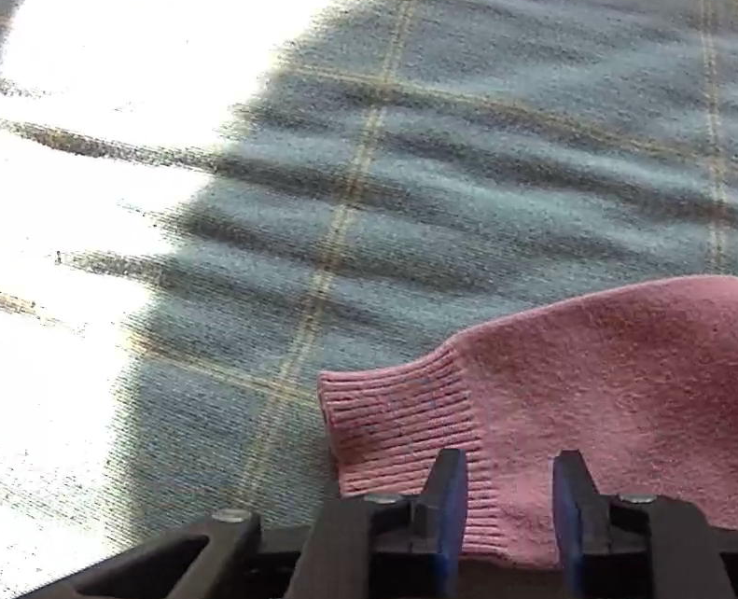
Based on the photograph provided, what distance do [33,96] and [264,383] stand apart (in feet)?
0.694

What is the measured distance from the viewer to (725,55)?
1.038ft

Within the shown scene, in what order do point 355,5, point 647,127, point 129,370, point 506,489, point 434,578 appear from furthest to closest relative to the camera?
point 355,5 → point 647,127 → point 129,370 → point 506,489 → point 434,578

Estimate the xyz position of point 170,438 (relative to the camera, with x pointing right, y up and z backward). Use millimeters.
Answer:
(-77, -51, -254)

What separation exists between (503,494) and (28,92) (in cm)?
31.1

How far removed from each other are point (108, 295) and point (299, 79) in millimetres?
133

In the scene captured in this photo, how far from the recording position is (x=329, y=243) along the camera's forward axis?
0.283 metres

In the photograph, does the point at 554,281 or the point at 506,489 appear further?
the point at 554,281

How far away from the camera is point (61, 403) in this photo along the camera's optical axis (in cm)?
26.2

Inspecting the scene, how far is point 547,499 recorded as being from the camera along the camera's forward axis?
21.9cm

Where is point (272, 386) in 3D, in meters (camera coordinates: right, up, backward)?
(-0.037, -0.032, -0.260)

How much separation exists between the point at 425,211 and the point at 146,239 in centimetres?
12.1

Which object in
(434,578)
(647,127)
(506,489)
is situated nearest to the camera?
(434,578)

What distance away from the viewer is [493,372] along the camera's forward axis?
0.780 ft

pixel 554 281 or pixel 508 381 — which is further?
pixel 554 281

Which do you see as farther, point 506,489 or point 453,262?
point 453,262

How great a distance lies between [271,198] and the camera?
294mm

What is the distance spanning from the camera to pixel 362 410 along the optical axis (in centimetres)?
24.1

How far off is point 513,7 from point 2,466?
324 mm

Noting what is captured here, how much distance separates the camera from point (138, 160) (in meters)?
0.308

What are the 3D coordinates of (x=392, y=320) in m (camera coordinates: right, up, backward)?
(0.009, -0.008, -0.268)

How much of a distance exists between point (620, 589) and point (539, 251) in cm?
19.5

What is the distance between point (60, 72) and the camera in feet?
1.106
